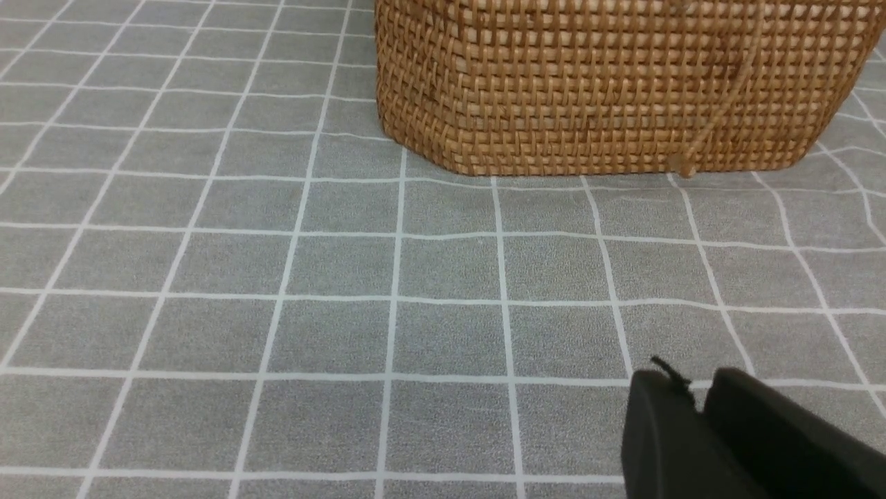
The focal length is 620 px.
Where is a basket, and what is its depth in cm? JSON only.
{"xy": [609, 82], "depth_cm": 28.2}
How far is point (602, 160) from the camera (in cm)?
31.2
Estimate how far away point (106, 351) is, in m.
0.228
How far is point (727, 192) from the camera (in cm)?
31.5
